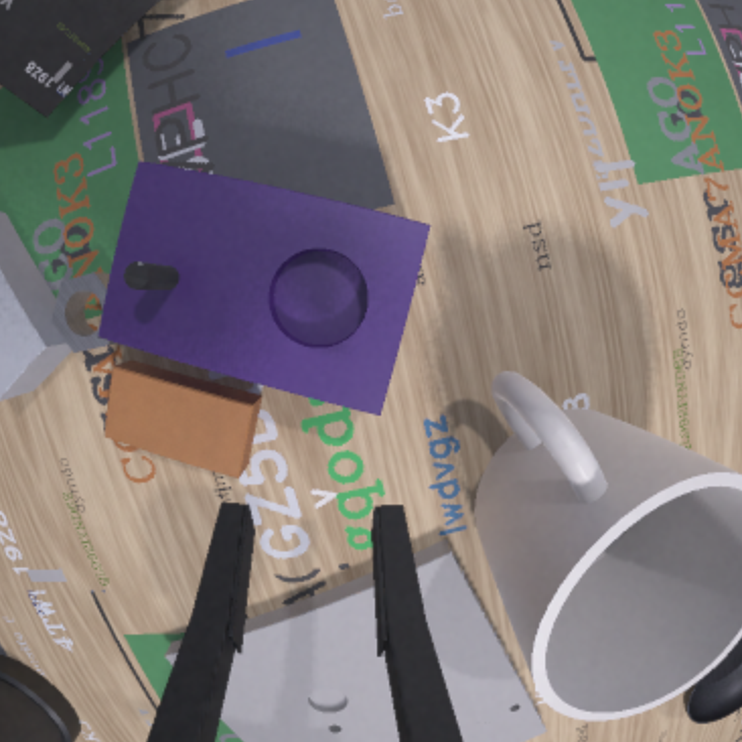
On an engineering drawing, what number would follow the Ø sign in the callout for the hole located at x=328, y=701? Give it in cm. 2
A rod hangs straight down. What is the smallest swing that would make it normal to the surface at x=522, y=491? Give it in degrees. 88
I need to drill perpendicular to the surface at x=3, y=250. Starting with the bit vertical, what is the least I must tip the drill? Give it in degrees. 89
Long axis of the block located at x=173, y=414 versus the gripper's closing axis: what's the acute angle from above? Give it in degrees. 13
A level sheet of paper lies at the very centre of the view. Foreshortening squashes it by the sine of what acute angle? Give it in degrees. 81
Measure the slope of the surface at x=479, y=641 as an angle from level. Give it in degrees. 0
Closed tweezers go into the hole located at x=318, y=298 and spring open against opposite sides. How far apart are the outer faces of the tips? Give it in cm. 3
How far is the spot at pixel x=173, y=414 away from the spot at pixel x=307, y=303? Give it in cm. 8
